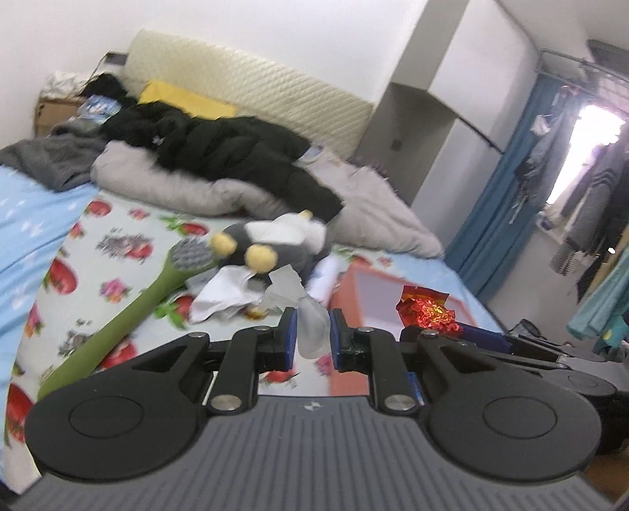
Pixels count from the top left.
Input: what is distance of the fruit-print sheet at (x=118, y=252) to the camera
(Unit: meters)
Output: Its depth is about 0.487 meters.
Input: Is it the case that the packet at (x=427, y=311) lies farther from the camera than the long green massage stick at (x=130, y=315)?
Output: Nope
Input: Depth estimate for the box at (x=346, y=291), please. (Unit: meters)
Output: Around 0.551 meters.
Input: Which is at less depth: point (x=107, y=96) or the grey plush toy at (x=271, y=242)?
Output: The grey plush toy at (x=271, y=242).
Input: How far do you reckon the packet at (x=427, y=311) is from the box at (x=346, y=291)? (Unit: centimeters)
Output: My estimate is 35.1 centimeters.
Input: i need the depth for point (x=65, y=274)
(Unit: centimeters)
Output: Estimated at 36.2 centimeters.
